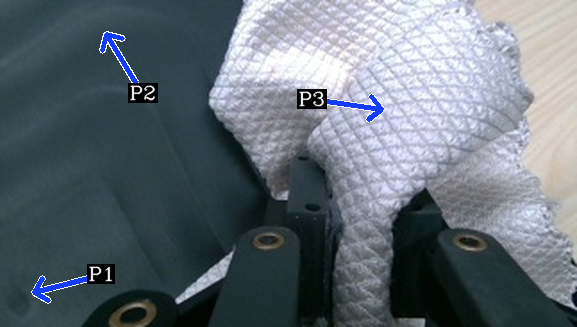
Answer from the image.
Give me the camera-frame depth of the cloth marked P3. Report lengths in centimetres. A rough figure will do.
About 9 centimetres from the camera.
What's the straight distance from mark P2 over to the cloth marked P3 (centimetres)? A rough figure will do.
Roughly 17 centimetres.
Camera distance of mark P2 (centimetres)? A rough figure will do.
About 20 centimetres from the camera.
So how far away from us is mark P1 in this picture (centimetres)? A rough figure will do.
Approximately 17 centimetres.
